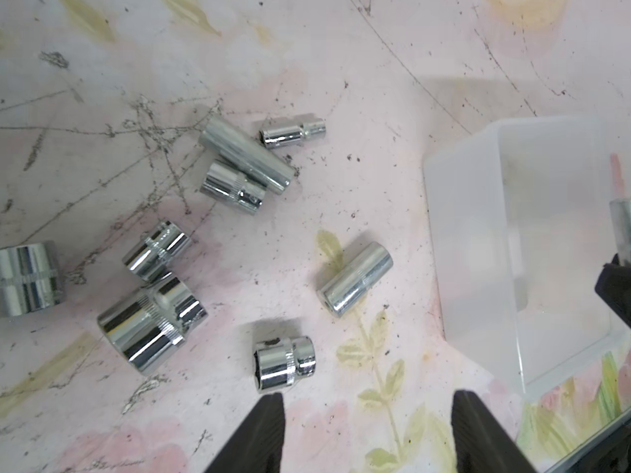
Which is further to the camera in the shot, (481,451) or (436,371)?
(436,371)

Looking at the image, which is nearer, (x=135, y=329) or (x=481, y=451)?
(x=481, y=451)

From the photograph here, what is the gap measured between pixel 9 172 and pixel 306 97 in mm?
139

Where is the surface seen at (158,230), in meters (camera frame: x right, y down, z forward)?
(-0.070, -0.003, 0.167)

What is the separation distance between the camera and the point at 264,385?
17.6 centimetres

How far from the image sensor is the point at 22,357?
0.545 feet

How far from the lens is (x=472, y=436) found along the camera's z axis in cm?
7.6

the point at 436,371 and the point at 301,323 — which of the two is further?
the point at 436,371

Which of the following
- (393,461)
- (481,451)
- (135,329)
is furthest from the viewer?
(393,461)

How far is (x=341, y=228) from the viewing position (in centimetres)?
21.1

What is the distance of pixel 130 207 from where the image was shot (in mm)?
176

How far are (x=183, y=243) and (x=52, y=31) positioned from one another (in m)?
0.103

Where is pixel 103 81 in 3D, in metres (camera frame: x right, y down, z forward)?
(-0.096, -0.068, 0.171)

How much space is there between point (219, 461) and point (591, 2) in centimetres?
46.1

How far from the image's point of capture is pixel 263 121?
0.639ft

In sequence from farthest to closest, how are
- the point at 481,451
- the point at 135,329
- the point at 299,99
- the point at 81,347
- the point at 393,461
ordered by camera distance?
the point at 393,461, the point at 299,99, the point at 81,347, the point at 135,329, the point at 481,451

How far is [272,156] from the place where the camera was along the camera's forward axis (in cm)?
18.3

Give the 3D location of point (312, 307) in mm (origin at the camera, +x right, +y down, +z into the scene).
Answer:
(0, 39, 207)

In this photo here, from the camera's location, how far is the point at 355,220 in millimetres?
215

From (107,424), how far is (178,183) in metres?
0.110

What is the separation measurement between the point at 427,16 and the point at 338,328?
0.707 feet

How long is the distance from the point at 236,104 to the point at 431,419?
234mm

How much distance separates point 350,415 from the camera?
21.6 centimetres
